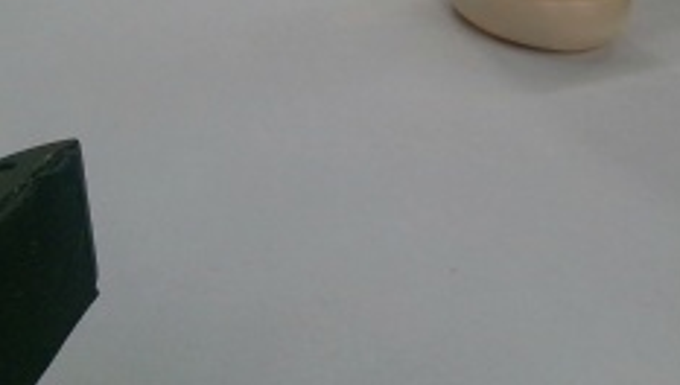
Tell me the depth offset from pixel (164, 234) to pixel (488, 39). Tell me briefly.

0.141m, approximately.

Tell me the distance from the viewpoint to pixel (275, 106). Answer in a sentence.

The camera is 0.263m from pixel (275, 106).

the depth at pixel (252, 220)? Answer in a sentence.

I'd estimate 0.209m.

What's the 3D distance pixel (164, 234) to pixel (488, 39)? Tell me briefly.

roughly 0.218m

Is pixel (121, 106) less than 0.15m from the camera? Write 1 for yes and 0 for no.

0

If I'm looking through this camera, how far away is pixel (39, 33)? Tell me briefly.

Depth: 0.284m.

